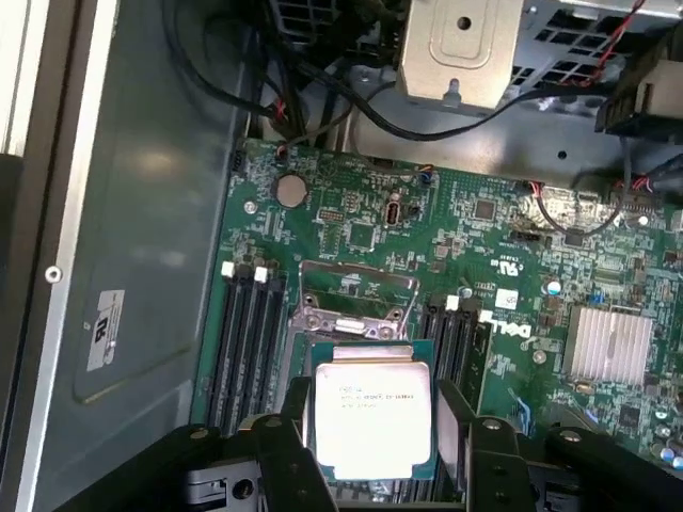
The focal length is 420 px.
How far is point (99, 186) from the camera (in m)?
0.14
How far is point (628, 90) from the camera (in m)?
0.20
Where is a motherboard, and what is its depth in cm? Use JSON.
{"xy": [480, 219], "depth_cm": 26.4}
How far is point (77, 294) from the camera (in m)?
0.14
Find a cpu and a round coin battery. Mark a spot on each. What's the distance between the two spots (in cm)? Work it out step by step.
Cpu: at (374, 414), depth ≈ 13.9 cm
Round coin battery: at (290, 191), depth ≈ 26.3 cm
Difference in the image plane ≈ 10.3 cm
Depth difference = 26.3 − 13.9 = 12.4 cm
Total distance = √(difference in the image plane² + depth difference²) = √(10.3² + 12.4²) = 16.1 cm
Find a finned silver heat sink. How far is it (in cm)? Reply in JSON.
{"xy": [610, 344], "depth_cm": 25.2}
